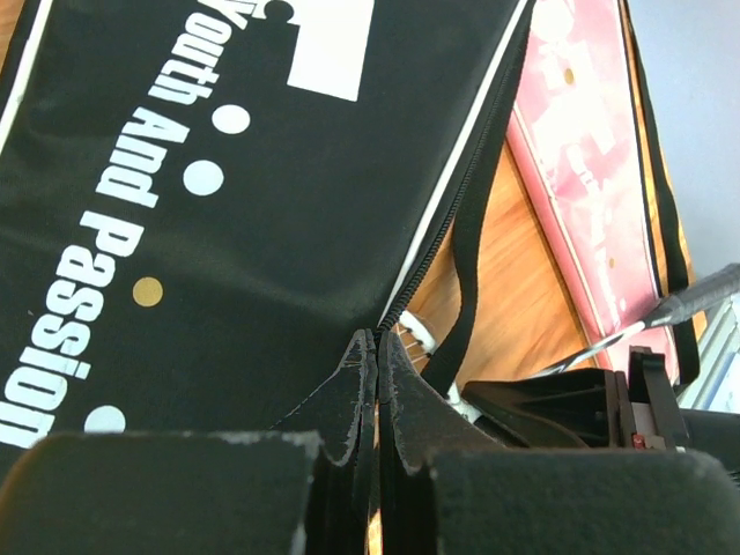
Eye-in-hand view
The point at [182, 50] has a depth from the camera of 184 mm.
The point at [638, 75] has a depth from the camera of 444 mm.
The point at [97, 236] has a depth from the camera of 169 mm.
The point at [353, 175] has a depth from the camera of 180 mm.
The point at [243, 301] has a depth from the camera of 169 mm.
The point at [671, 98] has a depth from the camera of 511 mm.
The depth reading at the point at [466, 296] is 291 mm.
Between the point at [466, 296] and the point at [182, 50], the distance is 190 mm.
